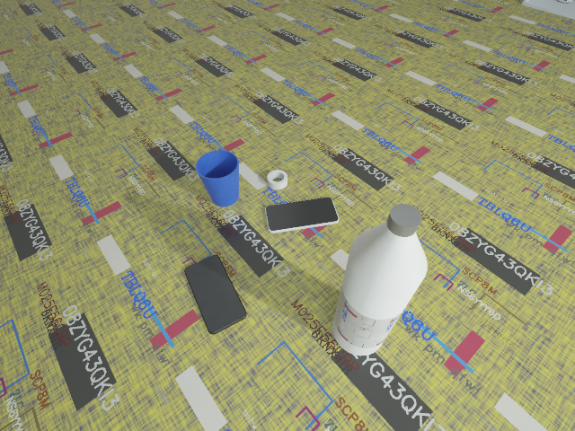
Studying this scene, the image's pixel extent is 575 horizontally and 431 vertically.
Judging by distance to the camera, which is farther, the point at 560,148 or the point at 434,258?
the point at 560,148

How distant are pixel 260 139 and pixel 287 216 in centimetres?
28.4

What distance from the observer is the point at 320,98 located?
39.77 inches

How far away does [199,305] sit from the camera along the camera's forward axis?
1.927 feet

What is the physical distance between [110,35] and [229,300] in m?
1.29

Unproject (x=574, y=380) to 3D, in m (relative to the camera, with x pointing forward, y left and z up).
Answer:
(0.508, -0.443, -0.254)

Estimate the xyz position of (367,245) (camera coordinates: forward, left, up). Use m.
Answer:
(0.361, -0.087, -0.033)

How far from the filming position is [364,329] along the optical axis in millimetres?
451

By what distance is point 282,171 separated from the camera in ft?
2.57

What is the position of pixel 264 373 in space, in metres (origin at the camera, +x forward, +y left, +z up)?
(0.523, 0.036, -0.250)

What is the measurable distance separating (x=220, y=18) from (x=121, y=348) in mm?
1369

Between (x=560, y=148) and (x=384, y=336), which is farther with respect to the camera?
(x=560, y=148)

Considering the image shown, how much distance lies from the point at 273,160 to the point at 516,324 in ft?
1.98

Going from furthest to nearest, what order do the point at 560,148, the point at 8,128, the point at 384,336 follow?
the point at 8,128, the point at 560,148, the point at 384,336

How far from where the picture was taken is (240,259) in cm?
65.5

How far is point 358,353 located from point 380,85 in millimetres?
841

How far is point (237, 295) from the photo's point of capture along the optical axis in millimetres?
598

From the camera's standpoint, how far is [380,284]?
35.5 cm

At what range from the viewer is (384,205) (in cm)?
73.7

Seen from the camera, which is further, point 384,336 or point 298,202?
point 298,202

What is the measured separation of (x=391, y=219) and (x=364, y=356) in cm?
31.3

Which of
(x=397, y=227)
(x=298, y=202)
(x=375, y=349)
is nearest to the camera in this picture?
(x=397, y=227)

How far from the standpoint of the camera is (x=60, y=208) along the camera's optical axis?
0.75 m
